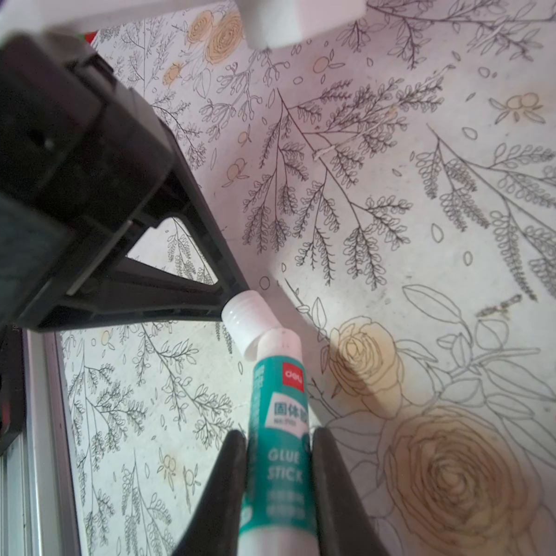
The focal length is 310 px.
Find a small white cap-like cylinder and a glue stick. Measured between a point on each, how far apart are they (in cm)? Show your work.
Small white cap-like cylinder: at (246, 315), depth ≈ 12.0 cm
Glue stick: at (277, 522), depth ≈ 6.4 cm
Gap across the image ≈ 3.5 cm
Depth gap = 12.0 - 6.4 = 5.6 cm
Straight-line distance = √(gap across the image² + depth gap²) = √(3.5² + 5.6²) = 6.6 cm
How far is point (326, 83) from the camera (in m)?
0.155
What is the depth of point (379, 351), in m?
0.112
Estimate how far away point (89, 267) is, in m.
0.077
